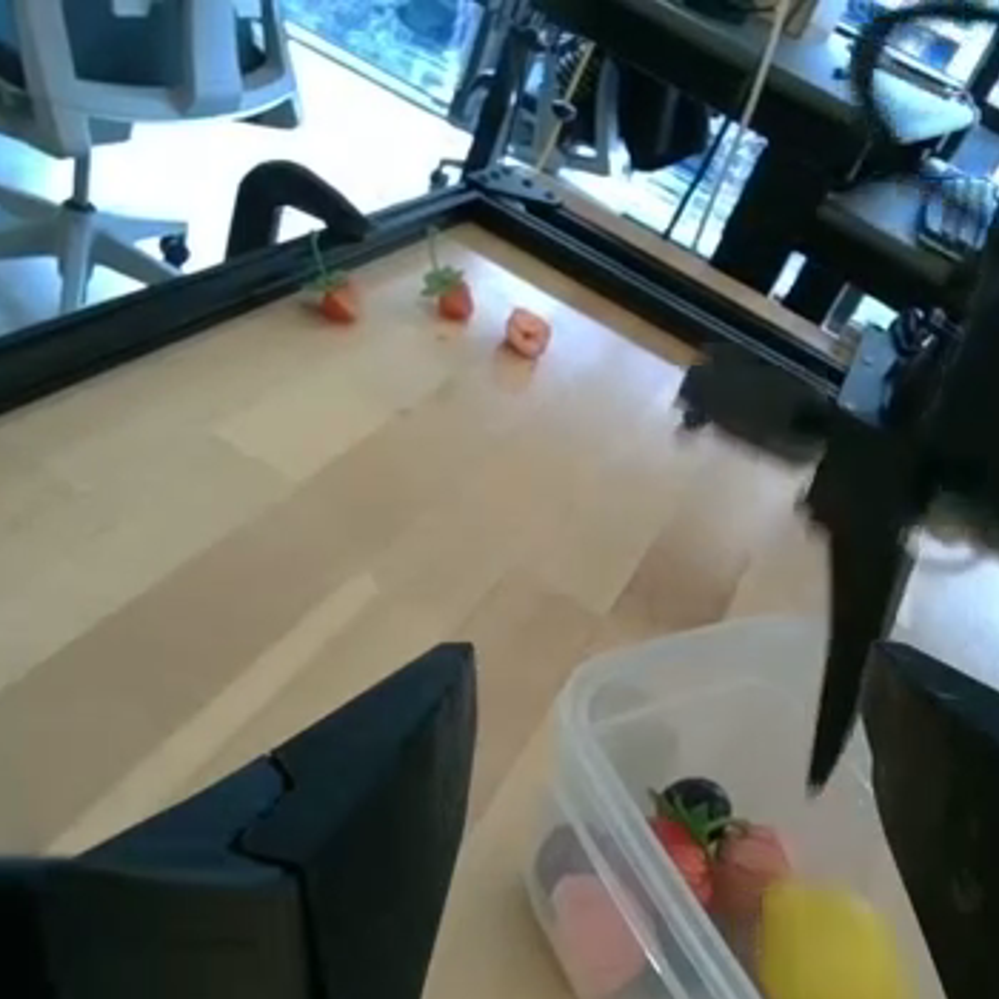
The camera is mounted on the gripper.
<question>what's the forward distance to the yellow toy lemon from the fingertips along the gripper's axis
Answer in cm.</question>
<answer>12.1</answer>
<question>Please give the horizontal and the vertical move that line up the jaws with the yellow toy lemon. Answer in cm. Use signs: + is right and down.</question>
<answer>[+6.3, +16.2]</answer>
